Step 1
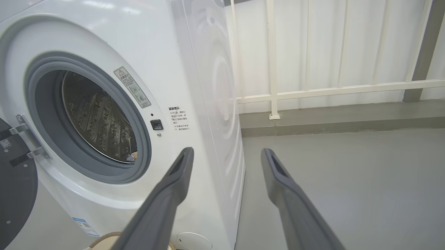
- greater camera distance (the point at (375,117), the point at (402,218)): point at (375,117)
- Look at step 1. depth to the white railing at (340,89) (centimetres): 97
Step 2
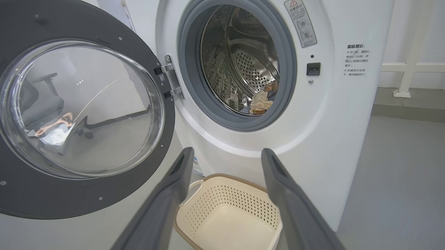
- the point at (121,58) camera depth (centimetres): 41
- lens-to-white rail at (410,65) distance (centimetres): 73
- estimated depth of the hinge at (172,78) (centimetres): 51
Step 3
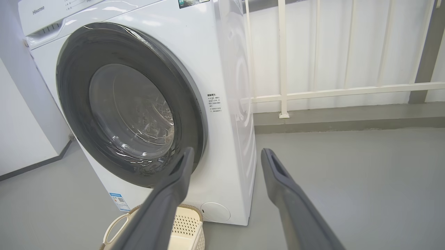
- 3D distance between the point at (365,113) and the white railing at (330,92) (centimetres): 27
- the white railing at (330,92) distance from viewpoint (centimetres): 107
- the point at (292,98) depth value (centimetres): 113
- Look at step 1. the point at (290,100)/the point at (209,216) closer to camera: point at (209,216)
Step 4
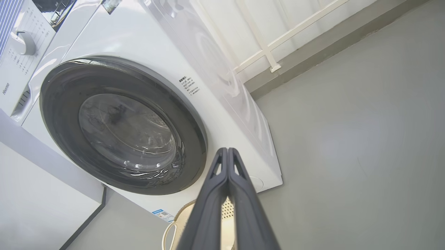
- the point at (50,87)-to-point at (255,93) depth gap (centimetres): 77
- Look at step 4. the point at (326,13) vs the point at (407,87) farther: point at (326,13)
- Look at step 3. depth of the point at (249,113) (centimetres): 67
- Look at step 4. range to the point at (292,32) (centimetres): 102
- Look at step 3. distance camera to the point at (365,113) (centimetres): 108
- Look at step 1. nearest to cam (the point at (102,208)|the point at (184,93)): point at (184,93)
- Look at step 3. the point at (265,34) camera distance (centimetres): 105
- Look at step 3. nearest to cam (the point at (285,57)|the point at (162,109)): point at (162,109)
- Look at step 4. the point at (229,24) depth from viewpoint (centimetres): 105
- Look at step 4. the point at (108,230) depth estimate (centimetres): 117
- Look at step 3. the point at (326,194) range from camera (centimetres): 65
